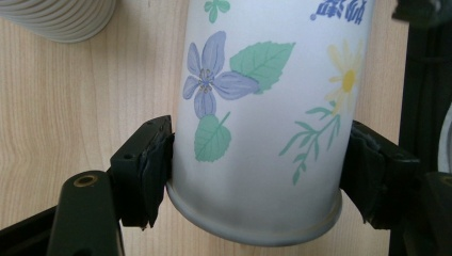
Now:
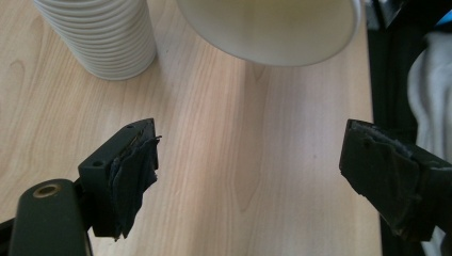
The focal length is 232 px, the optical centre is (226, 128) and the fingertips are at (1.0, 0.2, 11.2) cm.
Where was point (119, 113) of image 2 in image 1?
[92, 85]
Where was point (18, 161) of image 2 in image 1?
[3, 153]
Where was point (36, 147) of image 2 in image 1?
[15, 136]
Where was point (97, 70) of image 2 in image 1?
[50, 35]
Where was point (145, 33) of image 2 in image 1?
out of view
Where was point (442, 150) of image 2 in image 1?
out of view
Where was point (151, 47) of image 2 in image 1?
out of view
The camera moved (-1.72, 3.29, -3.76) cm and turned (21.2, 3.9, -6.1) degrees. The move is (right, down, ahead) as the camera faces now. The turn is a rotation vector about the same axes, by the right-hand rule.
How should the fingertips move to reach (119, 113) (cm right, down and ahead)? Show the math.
In image 1: (92, 85)
Lens distortion: small
With the camera's turn undone = (92, 85) rotated by (-21.2, -3.9, 6.1) degrees = (73, 156)
Disparity in x = 73 - 119 = -46 px
Pixels from centre = 73 - 226 = -153 px
Depth = (focal length · move right - pixels from centre · move ahead) / disparity = (232 · (-1.72) - (-153) · (-3.76)) / (-46) = (-399.04 - 575.28) / (-46) = -974.32 / (-46) = 21.2 cm
Right of the camera = (x - centre x) · depth / focal length = (119 - 226) · 21.2 / 232 = -9.8 cm
Down from the camera = (y - centre y) · depth / focal length = (113 - 128) · 21.2 / 232 = -1.4 cm
From the fingertips = (right, down, depth) - fingertips = (-9.8, -1.4, 21.2) - (1.0, 0.2, 11.2) = (-10.8, -1.6, 10.0) cm
If I closed now, would that point be between the fingertips? no
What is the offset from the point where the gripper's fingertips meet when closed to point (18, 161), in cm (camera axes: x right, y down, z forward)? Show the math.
In image 1: (3, 153)
Lens distortion: small
With the camera's turn undone = (3, 153) rotated by (-21.2, -3.9, 6.1) degrees = (-62, 223)
Disparity in x = -62 - 18 = -80 px
Pixels from centre = -62 - 226 = -288 px
Depth = (focal length · move right - pixels from centre · move ahead) / disparity = (232 · (-1.72) - (-288) · (-3.76)) / (-80) = (-399.04 - 1082.88) / (-80) = -1481.92 / (-80) = 18.5 cm
Right of the camera = (x - centre x) · depth / focal length = (18 - 226) · 18.5 / 232 = -16.6 cm
Down from the camera = (y - centre y) · depth / focal length = (161 - 128) · 18.5 / 232 = 2.6 cm
From the fingertips = (right, down, depth) - fingertips = (-16.6, 2.6, 18.5) - (1.0, 0.2, 11.2) = (-17.6, 2.4, 7.3) cm
If I closed now, would that point be between the fingertips? no
